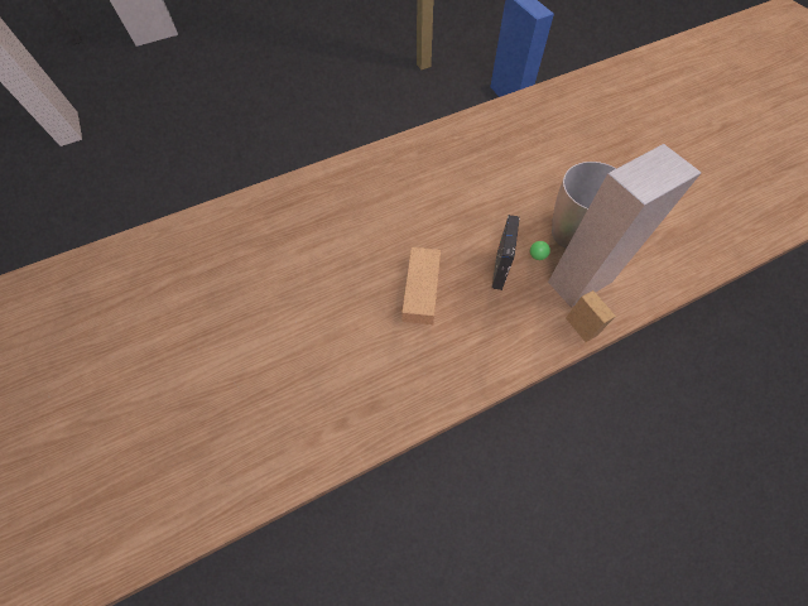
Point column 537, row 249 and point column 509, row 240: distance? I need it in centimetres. 9.6
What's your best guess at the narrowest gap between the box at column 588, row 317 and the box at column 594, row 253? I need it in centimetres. 1.0
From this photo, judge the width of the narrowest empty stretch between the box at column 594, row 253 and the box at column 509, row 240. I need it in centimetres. 6.9
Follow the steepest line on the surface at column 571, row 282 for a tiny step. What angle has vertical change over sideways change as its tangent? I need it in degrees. 90
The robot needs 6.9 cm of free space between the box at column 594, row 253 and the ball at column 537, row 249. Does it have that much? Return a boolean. False
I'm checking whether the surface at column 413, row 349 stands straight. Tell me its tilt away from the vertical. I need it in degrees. 90
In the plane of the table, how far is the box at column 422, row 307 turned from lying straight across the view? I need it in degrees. 83
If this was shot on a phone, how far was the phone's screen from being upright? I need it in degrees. 62
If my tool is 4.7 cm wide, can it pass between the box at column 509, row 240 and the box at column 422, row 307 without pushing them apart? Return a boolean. True
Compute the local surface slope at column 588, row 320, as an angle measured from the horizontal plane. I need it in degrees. 90
